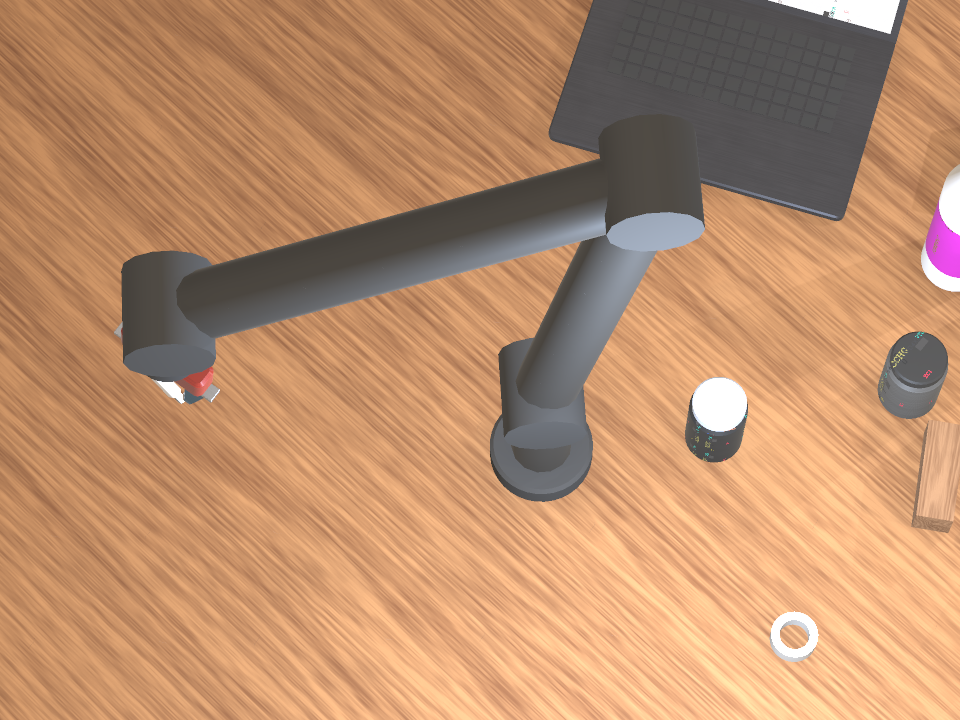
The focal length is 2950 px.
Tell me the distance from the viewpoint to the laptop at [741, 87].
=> 3.35 m
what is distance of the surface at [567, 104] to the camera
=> 3.35 m
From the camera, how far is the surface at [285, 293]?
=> 2.65 m
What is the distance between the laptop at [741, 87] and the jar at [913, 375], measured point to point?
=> 0.43 m
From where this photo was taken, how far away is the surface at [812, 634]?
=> 3.12 m
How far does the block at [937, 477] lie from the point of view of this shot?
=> 3.15 m
